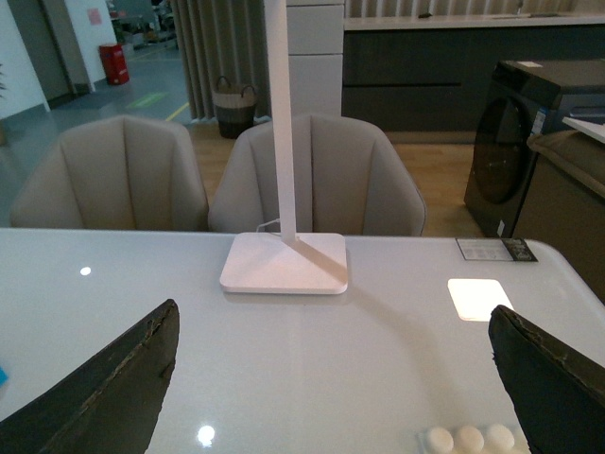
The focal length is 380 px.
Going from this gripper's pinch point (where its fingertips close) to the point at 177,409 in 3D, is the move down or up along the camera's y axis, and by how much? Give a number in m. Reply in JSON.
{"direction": "down", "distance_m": 0.202}

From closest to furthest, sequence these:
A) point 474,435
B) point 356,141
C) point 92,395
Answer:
point 92,395 < point 474,435 < point 356,141

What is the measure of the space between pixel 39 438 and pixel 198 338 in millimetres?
541

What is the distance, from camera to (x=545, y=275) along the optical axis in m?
0.68

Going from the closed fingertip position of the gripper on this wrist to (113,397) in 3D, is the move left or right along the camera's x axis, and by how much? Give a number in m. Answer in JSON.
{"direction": "left", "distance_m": 0.043}

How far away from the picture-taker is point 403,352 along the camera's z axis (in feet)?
1.78

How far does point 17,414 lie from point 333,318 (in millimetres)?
559

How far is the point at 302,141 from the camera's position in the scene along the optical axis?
0.95m

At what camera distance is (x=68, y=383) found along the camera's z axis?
2.71 inches

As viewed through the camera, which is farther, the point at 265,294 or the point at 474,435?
the point at 265,294

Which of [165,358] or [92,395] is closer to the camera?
[92,395]

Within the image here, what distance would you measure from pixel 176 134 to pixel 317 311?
0.59m

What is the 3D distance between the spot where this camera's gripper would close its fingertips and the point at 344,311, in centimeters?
52.8

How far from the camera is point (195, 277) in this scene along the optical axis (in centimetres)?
69.2

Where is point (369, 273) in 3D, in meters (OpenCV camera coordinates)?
(0.123, 0.078, 0.694)

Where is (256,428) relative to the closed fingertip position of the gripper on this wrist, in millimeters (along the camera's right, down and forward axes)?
(-63, 216, 352)

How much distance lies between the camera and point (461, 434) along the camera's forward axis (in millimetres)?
420

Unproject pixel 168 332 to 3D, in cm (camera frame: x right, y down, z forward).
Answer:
(-3.3, 2.5, 9.2)

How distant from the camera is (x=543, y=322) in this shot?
588 mm

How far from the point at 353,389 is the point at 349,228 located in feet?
1.81

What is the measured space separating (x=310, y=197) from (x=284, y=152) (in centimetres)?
37.1

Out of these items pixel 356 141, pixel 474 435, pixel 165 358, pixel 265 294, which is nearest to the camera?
pixel 165 358

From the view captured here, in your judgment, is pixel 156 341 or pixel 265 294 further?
pixel 265 294

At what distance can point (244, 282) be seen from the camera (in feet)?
2.13

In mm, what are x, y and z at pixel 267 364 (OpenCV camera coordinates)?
(-50, 188, 529)

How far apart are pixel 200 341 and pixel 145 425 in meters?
0.51

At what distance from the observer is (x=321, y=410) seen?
472 mm
